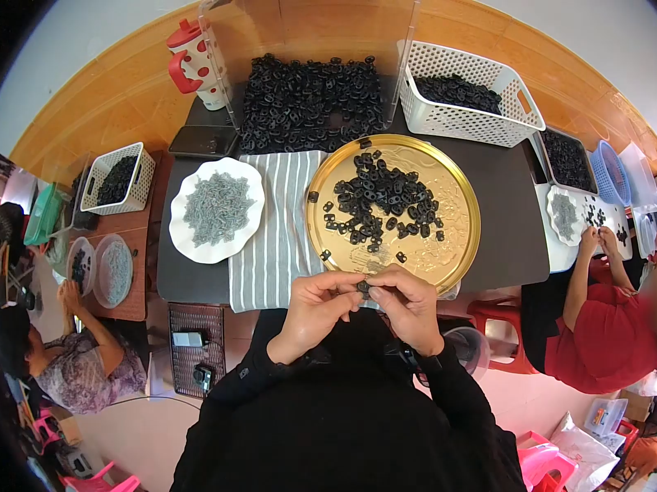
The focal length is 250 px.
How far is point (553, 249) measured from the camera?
0.488 metres

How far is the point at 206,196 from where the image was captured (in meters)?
0.401

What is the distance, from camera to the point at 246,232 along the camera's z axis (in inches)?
15.43

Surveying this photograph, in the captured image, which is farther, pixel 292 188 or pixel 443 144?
pixel 443 144

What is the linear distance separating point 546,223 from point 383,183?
20.55 inches

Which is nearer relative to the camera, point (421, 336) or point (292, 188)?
point (421, 336)

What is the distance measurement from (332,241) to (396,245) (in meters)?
0.104

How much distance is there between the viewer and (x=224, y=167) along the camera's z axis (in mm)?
421

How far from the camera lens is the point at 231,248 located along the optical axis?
1.272 ft

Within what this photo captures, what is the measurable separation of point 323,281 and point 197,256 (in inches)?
9.34

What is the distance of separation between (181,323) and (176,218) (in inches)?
22.75

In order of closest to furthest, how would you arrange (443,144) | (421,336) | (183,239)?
1. (421,336)
2. (183,239)
3. (443,144)

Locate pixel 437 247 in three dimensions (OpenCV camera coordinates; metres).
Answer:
(0.180, 0.002, 0.390)

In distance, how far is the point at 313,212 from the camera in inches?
16.20

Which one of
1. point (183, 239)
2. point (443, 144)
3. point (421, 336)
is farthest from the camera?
point (443, 144)

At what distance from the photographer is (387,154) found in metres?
0.427

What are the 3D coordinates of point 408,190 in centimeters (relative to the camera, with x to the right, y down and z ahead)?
(13.1, -9.2, 39.8)

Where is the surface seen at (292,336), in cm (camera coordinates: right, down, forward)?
(-4.3, 10.6, 28.3)

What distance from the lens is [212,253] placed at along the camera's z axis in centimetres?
39.0

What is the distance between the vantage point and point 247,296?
1.269 feet

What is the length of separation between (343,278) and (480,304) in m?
1.008

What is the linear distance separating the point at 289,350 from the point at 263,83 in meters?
0.470

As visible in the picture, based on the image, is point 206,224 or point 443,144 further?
point 443,144
